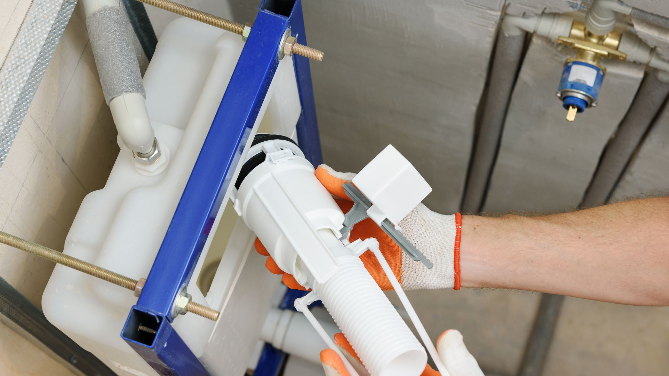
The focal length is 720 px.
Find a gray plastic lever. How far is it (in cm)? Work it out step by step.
Location: (384, 225)
Opposite edges: (343, 185), (431, 267)
Span in the image = √((431 - 343)² + (267 - 185)²) = 120 px
Physical span ≈ 10.4 cm
Depth = focal length × physical span / span in the image = 720 × 10.4 / 120 = 62.4 cm
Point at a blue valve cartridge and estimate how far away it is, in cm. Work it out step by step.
Location: (579, 86)
Opposite edges: (568, 119), (587, 63)
Span in the image = √((587 - 568)² + (119 - 63)²) = 59 px
Physical span ≈ 6.4 cm
Depth = focal length × physical span / span in the image = 720 × 6.4 / 59 = 78.1 cm
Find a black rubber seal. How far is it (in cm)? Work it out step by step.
Location: (258, 156)
Opposite edges: (235, 187), (276, 134)
Span in the image = √((276 - 235)² + (187 - 134)²) = 67 px
Physical span ≈ 5.8 cm
Depth = focal length × physical span / span in the image = 720 × 5.8 / 67 = 62.3 cm
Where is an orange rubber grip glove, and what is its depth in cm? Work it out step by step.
Location: (401, 265)
Opposite edges: (257, 239), (458, 257)
Span in the image = √((458 - 257)² + (257 - 239)²) = 202 px
Physical span ≈ 19.6 cm
Depth = focal length × physical span / span in the image = 720 × 19.6 / 202 = 69.9 cm
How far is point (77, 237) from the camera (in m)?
0.621
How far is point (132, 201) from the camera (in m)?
0.613
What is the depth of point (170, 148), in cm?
65.2
